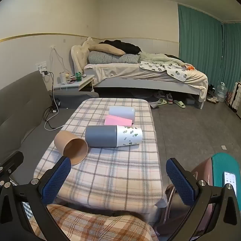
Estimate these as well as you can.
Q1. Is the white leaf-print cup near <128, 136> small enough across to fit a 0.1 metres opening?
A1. Yes.

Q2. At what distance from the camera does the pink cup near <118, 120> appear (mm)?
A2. ~408 millimetres.

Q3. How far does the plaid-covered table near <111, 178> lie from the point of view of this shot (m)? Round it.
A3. ~0.29 metres.

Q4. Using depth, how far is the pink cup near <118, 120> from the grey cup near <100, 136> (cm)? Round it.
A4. ~10 centimetres.

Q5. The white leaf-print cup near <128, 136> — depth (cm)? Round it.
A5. ~35 centimetres.

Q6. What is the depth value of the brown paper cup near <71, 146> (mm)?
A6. ~379 millimetres.

